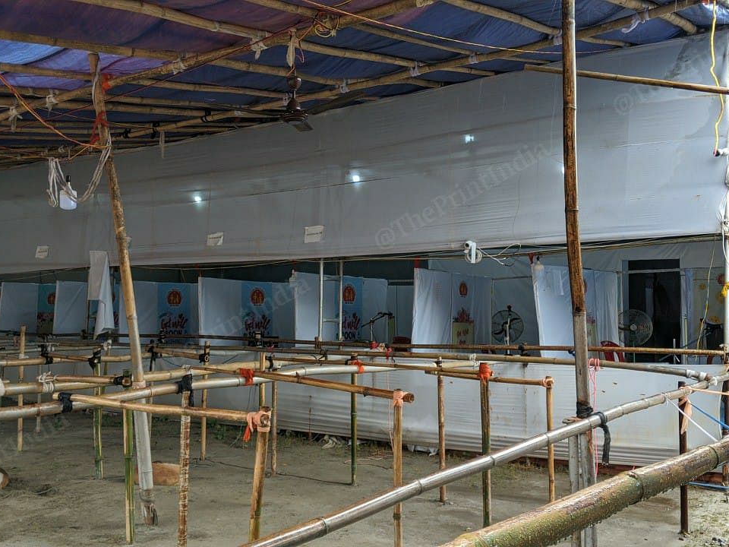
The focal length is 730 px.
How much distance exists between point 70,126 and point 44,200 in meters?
4.18

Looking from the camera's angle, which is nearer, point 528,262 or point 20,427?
point 20,427

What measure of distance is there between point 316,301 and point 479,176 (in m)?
3.30

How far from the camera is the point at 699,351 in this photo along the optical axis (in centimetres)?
663

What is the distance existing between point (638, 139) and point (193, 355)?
5.06m

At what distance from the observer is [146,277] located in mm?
15511

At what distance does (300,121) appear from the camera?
933 centimetres

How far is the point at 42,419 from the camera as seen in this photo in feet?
34.8

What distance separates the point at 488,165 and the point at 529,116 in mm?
700

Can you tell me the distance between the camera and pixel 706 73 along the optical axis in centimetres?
720

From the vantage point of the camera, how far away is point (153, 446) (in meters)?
9.01

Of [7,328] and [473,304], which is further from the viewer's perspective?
[7,328]

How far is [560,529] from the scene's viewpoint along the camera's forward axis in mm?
1590

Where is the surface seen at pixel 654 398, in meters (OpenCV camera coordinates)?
(1.56, 0.67, 3.96)

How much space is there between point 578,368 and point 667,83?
5.17 feet

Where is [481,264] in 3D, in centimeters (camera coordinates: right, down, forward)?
(193, -14, 1214)

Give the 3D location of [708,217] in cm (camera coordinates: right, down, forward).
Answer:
(330, -54, 707)

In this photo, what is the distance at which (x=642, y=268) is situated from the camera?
11.5 m

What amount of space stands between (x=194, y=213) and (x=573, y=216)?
8.29 m

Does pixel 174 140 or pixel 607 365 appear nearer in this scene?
pixel 607 365

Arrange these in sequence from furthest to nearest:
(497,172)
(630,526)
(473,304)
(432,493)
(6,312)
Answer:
(6,312) → (473,304) → (497,172) → (432,493) → (630,526)

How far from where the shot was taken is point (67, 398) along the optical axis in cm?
411

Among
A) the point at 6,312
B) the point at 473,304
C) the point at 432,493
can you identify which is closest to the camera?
the point at 432,493
